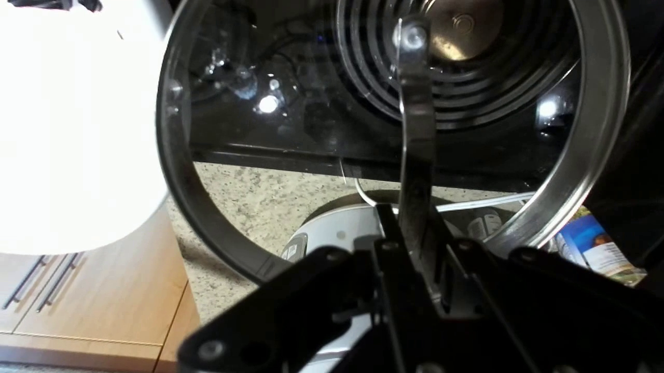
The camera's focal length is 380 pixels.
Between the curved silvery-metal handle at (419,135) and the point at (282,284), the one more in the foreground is the point at (282,284).
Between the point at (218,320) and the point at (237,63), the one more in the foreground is the point at (218,320).
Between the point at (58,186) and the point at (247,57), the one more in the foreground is the point at (58,186).
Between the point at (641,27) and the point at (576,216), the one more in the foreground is the point at (641,27).
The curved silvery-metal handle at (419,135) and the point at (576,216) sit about 40.0 cm from each other.
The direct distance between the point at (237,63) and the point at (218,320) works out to 27.0 cm.
